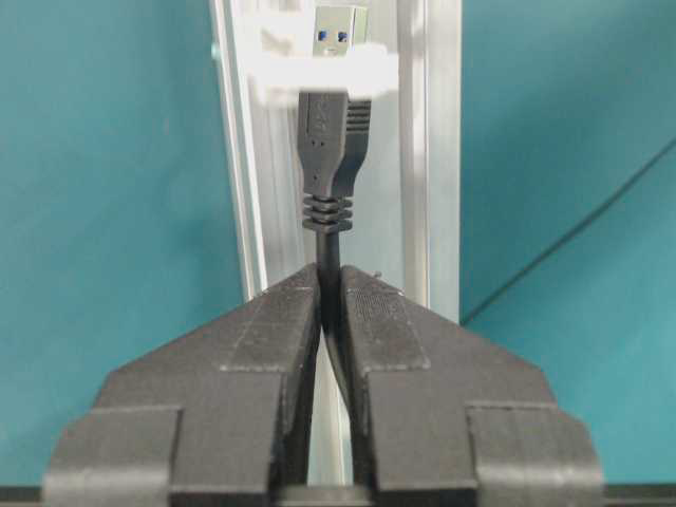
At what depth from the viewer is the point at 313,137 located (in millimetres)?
132

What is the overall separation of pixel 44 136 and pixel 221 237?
55 millimetres

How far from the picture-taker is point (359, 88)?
124 mm

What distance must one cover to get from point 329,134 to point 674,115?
0.572 ft

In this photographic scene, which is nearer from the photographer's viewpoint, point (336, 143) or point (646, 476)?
point (336, 143)

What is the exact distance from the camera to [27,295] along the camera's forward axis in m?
0.192

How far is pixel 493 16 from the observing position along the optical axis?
0.212 meters

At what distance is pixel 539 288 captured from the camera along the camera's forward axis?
0.255m

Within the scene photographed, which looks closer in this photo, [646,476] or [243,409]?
[243,409]

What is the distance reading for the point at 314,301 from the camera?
0.131 meters

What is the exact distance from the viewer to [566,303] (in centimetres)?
26.2

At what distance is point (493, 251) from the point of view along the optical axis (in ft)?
0.795

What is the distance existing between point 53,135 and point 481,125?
13.0cm

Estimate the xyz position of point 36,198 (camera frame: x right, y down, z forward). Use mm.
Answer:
(-80, -18, 184)

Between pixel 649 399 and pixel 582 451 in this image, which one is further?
pixel 649 399

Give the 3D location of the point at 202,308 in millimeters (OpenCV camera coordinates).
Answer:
(-40, 14, 210)

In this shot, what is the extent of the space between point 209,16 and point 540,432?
146 millimetres
